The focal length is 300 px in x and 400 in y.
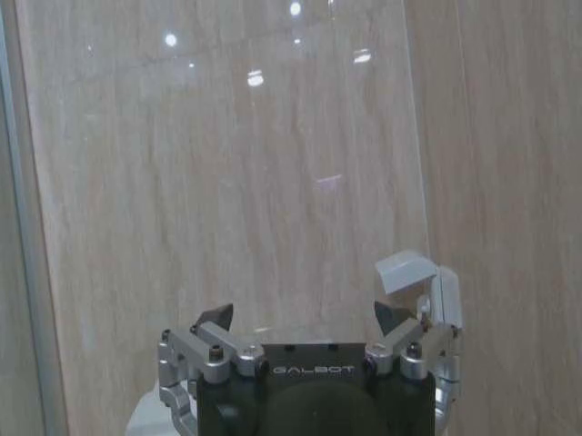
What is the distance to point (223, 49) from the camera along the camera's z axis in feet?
2.54

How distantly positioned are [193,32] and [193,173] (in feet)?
0.94

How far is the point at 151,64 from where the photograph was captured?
2.603 ft

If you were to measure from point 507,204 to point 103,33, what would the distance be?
0.99 meters

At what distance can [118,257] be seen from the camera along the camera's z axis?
30.61 inches

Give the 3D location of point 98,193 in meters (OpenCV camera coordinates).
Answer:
(-0.527, -0.056, 0.786)

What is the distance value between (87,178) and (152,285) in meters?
0.28

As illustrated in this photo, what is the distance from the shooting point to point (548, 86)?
386mm

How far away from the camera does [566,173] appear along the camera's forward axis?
0.37m

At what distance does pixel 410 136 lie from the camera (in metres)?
0.68

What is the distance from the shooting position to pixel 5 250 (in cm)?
76.8

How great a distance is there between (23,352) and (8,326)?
6.5cm

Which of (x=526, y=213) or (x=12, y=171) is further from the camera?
(x=12, y=171)

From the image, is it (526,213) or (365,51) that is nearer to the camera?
(526,213)

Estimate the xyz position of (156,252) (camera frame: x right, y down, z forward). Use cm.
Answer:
(-36.1, 6.1, 76.8)

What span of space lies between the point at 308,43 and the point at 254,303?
500 mm

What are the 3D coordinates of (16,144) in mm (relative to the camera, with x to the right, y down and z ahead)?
(-758, -156, 798)

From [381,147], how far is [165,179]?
0.55 m

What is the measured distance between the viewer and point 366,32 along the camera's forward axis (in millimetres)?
700

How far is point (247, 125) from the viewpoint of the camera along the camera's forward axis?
0.74m
